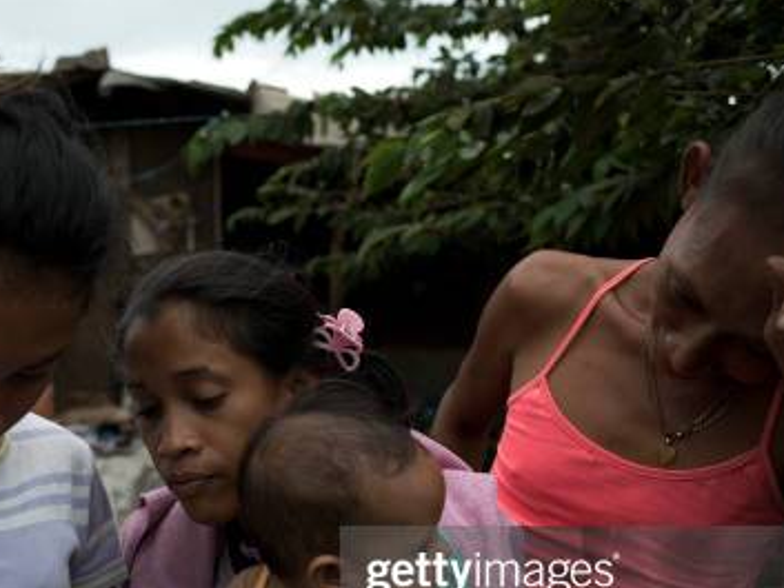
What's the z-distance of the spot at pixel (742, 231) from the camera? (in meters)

1.124 m

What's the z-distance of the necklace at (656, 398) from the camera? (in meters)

1.291 m

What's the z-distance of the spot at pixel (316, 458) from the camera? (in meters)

1.038 m

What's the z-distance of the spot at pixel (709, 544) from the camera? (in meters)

1.191 m

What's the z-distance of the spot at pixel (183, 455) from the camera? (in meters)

1.126 m

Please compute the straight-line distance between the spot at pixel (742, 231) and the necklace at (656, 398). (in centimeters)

21.6 cm

